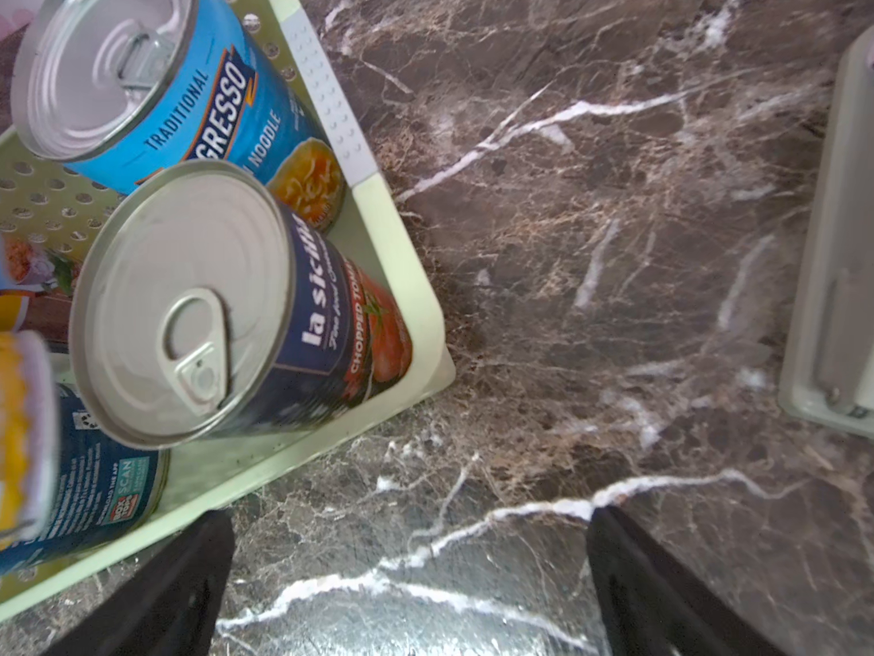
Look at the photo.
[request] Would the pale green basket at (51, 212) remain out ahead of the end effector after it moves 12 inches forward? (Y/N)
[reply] N.
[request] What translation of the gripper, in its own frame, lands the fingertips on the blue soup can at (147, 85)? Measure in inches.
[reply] Left: 3.4 inches, up: 3.7 inches, forward: 3.2 inches.
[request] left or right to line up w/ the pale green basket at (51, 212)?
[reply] Left.
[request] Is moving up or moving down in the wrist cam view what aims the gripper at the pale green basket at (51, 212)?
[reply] Up.
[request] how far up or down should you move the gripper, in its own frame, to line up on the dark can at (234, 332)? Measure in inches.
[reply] Up: 1.6 inches.
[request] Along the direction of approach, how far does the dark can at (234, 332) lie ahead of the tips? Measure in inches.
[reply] 0.9 inches.
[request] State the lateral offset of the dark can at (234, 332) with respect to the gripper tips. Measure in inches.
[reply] Left: 1.7 inches.
